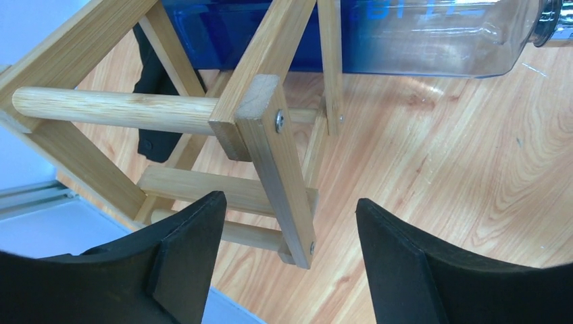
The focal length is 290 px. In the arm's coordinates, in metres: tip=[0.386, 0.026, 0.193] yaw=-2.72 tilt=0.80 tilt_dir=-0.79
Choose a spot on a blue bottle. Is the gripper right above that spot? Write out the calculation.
Blue bottle: at (405, 33)
Going straight down, the gripper lands at: (308, 189)
Gap right in the image ~ 0.051 m
Gap up in the image ~ 0.108 m
Image right, in the arm's axes = (cos(yaw), sin(yaw)) = (cos(-2.72), sin(-2.72)) = (-0.912, -0.409)
Image up, in the arm's axes = (-sin(yaw), cos(yaw)) = (0.409, -0.912)
Move = gap right * image right + gap up * image up = 0.051 * (-0.912, -0.409) + 0.108 * (0.409, -0.912) = (-0.002, -0.119) m
New position = tip + move = (0.386, 0.026) + (-0.002, -0.119) = (0.384, -0.093) m
Distance to move = sqrt((-0.002)**2 + (-0.119)**2) = 0.119 m
Lined up (within 0.02 m)? 0.119 >= 0.02, so no
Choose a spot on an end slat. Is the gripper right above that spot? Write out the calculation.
End slat: at (277, 168)
Going straight down, the gripper lands at: (308, 189)
Gap right in the image ~ 0.013 m, ignoring height (the point only appears left of the landing spot because of the viewpoint)
Gap up in the image ~ 0.025 m
Image right, in the arm's axes = (cos(yaw), sin(yaw)) = (cos(-2.72), sin(-2.72)) = (-0.912, -0.409)
Image up, in the arm's axes = (-sin(yaw), cos(yaw)) = (0.409, -0.912)
Move = gap right * image right + gap up * image up = 0.013 * (-0.912, -0.409) + 0.025 * (0.409, -0.912) = (-0.002, -0.028) m
New position = tip + move = (0.386, 0.026) + (-0.002, -0.028) = (0.384, -0.002) m
Distance to move = sqrt((-0.002)**2 + (-0.028)**2) = 0.028 m
Lined up (within 0.02 m)? 0.028 >= 0.02, so no
